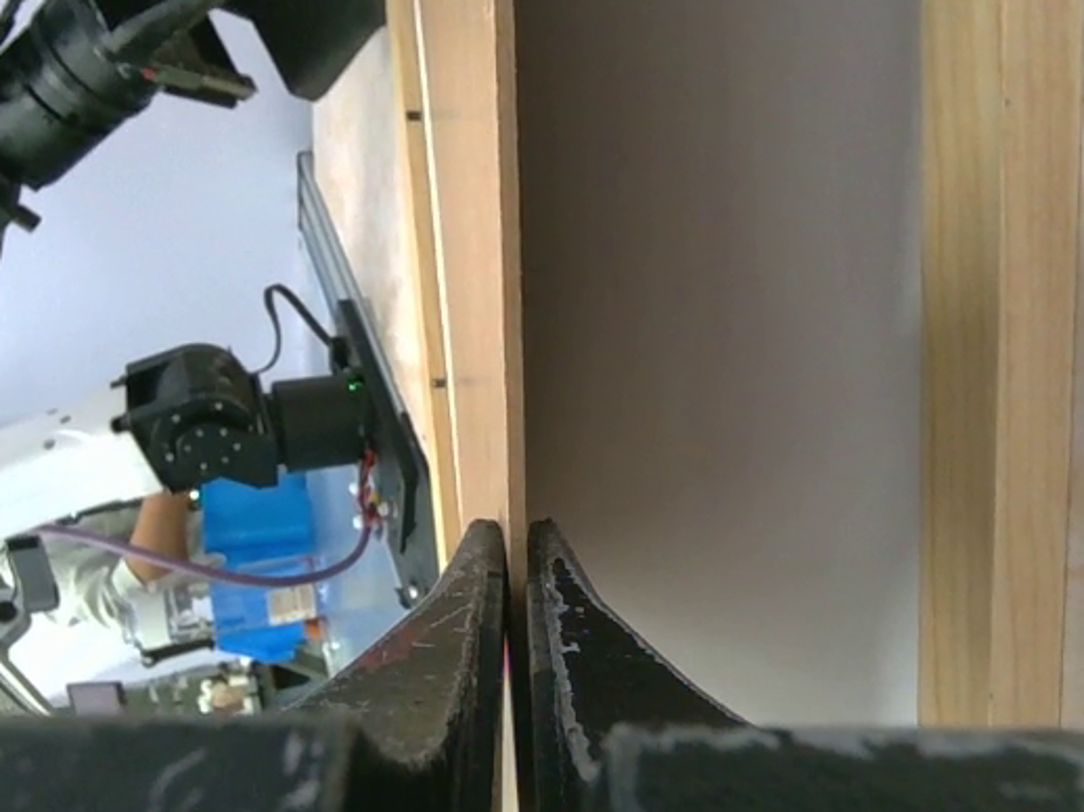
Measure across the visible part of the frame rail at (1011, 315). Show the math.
Actual size ≈ 2.3 cm
Opposite edges: (924, 315), (1075, 316)
Size in the image = √((1075 - 924)² + (316 - 315)²) = 151 px
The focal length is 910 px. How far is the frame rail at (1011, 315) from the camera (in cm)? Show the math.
Depth = focal length × actual size / size in the image = 910 × 2.3 / 151 = 13.9 cm
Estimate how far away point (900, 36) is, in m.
0.15
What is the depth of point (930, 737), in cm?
3.3
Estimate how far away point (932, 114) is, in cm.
14.3
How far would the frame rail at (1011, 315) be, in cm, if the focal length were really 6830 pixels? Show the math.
Depth = focal length × actual size / size in the image = 6830 × 2.3 / 151 = 104.0 cm
